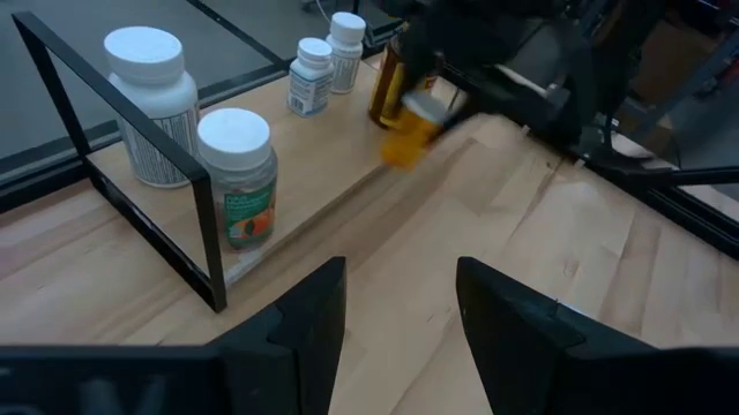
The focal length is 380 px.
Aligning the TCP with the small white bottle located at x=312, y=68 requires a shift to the left.
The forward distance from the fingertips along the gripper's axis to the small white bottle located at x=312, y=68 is 37 cm.
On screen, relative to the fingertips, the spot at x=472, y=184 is higher.
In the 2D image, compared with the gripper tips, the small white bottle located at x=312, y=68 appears higher.
